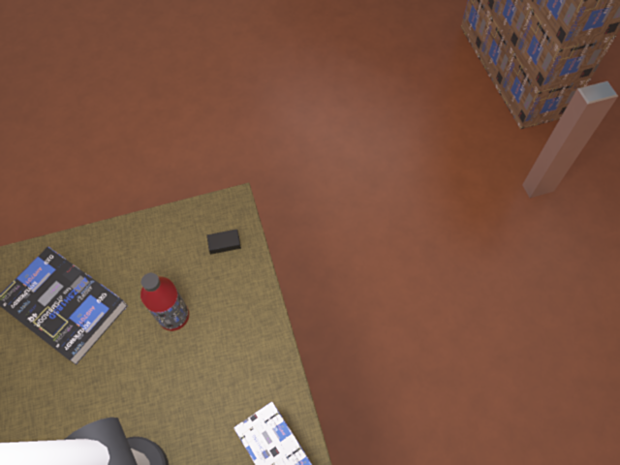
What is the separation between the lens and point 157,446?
999 millimetres

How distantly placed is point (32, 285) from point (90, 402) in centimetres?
26.8

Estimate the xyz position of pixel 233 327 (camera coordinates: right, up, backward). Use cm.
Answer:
(-15.0, -18.8, -112.9)

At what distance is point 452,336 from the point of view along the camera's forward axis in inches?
71.94

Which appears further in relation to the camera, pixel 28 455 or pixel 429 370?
pixel 429 370

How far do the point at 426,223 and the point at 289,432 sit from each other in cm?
119.9

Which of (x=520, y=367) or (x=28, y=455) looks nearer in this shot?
(x=28, y=455)

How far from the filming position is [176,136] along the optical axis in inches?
87.34

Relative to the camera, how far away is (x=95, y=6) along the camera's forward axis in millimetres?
2563

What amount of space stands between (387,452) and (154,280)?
3.317 ft

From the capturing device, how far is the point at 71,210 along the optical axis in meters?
2.071

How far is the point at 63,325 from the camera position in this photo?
1106mm

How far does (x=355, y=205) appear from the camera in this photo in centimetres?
205.8

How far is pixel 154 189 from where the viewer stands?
6.913 ft

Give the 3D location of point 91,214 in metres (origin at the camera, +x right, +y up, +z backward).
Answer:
(-0.785, 0.064, -2.062)

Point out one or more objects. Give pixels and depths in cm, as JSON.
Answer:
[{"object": "box", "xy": [224, 241], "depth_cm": 119.5}, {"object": "bottle", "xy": [164, 302], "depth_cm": 101.5}]

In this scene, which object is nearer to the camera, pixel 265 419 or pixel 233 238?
pixel 265 419

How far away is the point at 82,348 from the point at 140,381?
12.9 centimetres
